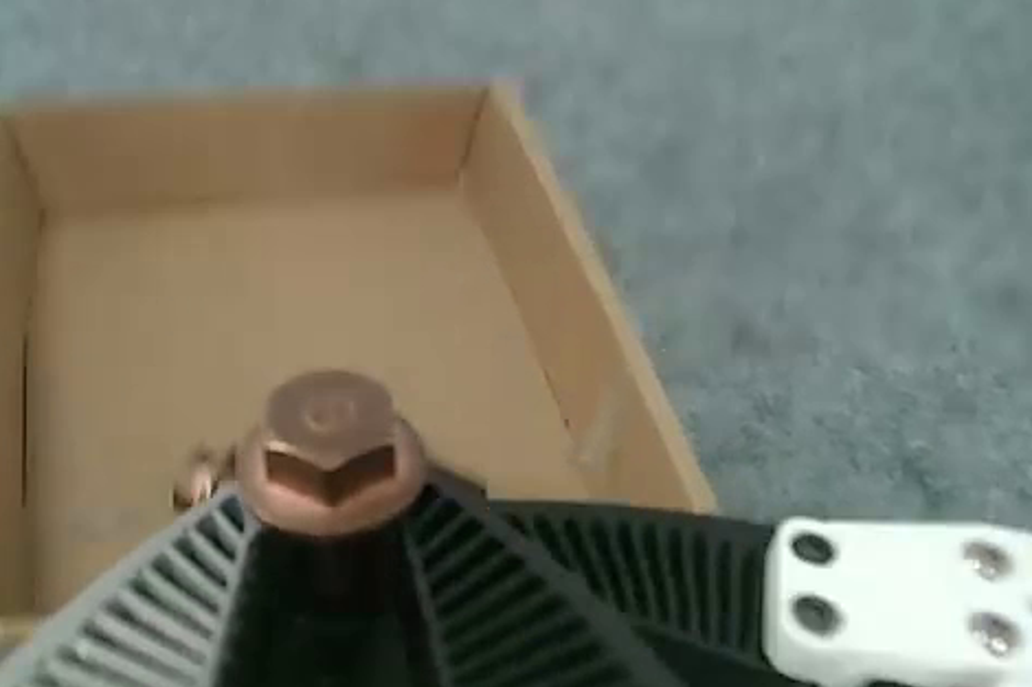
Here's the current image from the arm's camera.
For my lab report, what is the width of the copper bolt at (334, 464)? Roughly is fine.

Best guess: 2 cm.

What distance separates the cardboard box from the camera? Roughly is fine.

Depth: 29 cm.

